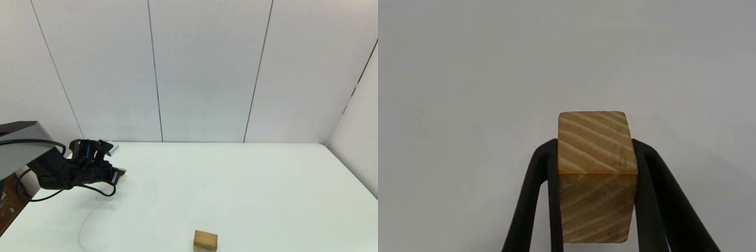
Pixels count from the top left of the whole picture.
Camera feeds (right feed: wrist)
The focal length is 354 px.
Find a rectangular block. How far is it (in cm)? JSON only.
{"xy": [597, 175], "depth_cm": 11.1}
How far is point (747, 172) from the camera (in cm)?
15.6
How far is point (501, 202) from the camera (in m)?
0.157
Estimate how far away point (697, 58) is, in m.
0.162
